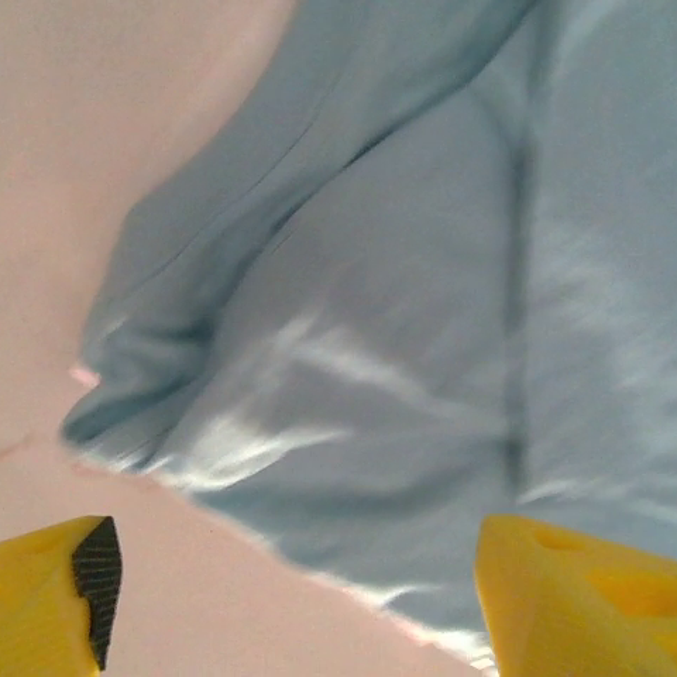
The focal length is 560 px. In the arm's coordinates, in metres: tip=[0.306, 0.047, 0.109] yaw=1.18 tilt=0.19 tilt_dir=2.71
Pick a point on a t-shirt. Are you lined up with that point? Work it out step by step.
T-shirt: at (401, 353)
Spot straight below the gripper: (292, 377)
Error right in the image ≈ 0.035 m
Error up in the image ≈ 0.006 m
Image right, in the arm's axes = (cos(yaw), sin(yaw)) = (cos(1.18), sin(1.18)) = (0.381, 0.925)
Image up, in the arm's axes = (-sin(yaw), cos(yaw)) = (-0.925, 0.381)
Move = error right * image right + error up * image up = 0.035 * (0.381, 0.925) + 0.006 * (-0.925, 0.381) = (0.008, 0.035) m
Goal = tip + move = (0.306, 0.047) + (0.008, 0.035) = (0.314, 0.082) m
Distance to move = sqrt(0.008^2 + 0.035^2) = 0.036 m
Lined up (within 0.02 m)? 0.036 >= 0.02, so no
